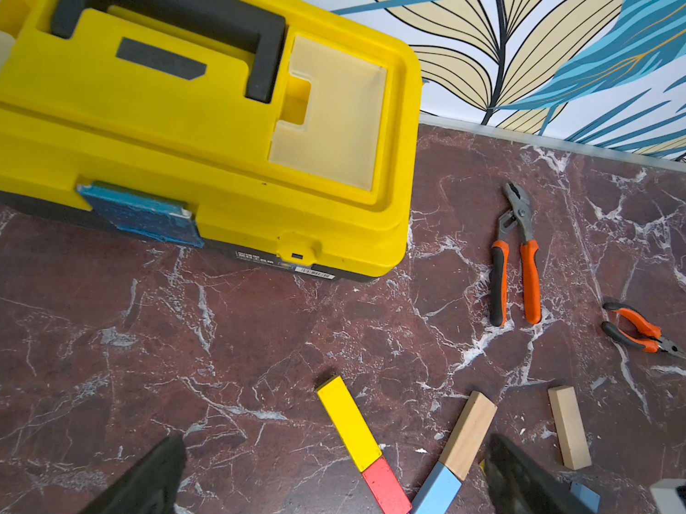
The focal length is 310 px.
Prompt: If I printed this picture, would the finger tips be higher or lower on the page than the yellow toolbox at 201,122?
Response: Lower

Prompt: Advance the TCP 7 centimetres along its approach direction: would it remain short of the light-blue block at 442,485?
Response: Yes

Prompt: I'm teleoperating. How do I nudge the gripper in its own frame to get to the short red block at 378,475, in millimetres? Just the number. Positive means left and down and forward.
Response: [-47, 237, 138]

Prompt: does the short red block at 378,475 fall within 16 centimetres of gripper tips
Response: No

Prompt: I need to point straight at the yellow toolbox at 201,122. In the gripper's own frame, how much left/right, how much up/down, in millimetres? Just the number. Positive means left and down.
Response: [79, -80]

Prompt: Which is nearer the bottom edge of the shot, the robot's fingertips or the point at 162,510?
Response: The point at 162,510

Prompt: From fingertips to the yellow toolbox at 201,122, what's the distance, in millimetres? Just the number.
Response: 179

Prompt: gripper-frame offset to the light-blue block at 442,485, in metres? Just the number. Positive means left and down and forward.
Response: [-0.120, 0.260, 0.142]

